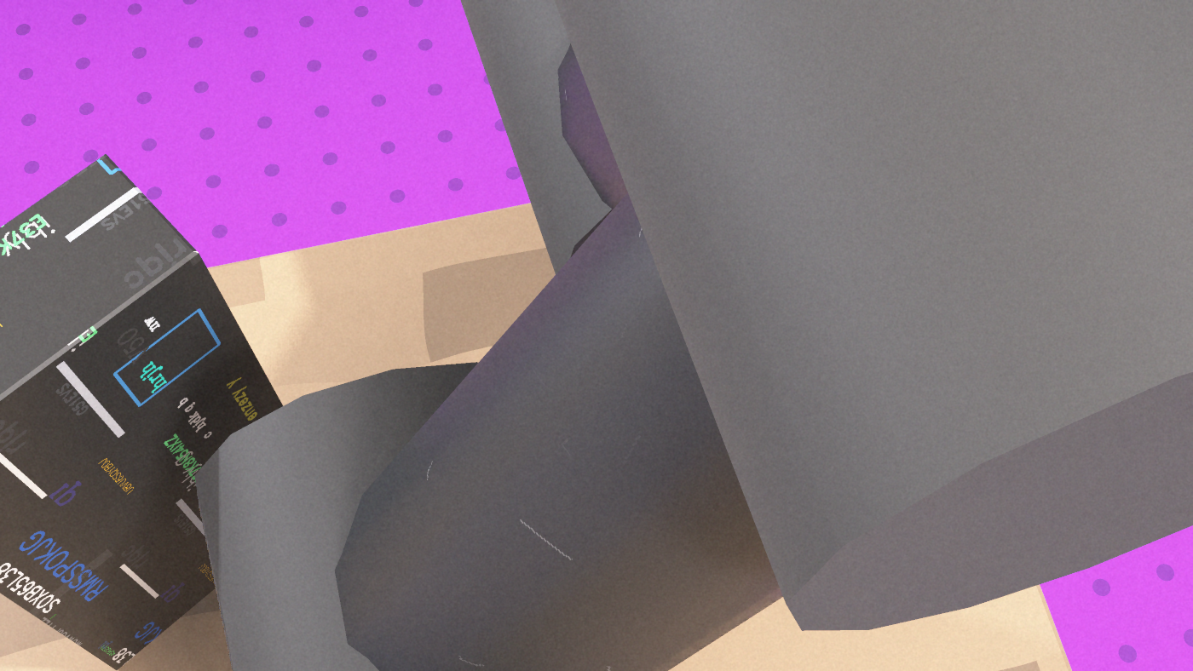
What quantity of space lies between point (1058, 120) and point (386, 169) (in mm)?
1216

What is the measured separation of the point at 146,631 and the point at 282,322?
0.119 meters

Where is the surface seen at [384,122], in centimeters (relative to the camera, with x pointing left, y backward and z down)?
(20.7, -135.5, -20.9)

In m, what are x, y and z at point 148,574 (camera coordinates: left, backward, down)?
(0.134, -0.415, 0.072)

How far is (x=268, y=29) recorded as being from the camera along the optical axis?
140.5 cm

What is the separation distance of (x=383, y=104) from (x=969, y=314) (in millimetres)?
1262

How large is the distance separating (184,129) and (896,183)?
1.289m

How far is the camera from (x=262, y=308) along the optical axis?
50.3cm

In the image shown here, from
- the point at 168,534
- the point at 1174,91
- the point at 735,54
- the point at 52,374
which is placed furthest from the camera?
the point at 168,534

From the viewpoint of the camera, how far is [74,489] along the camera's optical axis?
352 mm

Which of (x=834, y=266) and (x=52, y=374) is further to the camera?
(x=52, y=374)

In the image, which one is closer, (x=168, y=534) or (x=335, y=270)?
(x=168, y=534)

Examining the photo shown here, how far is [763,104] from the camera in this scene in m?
0.168

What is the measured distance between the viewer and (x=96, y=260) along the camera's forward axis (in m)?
0.319

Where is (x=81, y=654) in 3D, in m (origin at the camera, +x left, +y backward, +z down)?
(0.167, -0.449, 0.103)

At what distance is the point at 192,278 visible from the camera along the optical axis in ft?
1.067

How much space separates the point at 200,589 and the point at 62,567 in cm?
7.9

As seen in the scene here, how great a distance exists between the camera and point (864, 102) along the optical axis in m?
0.159

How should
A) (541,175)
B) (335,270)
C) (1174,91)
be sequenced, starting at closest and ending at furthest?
(1174,91)
(541,175)
(335,270)

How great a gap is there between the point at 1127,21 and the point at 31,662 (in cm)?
40.5

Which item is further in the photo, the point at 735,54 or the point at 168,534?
the point at 168,534

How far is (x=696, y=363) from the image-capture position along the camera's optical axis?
0.611 ft

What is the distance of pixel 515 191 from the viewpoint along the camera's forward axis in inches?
51.94
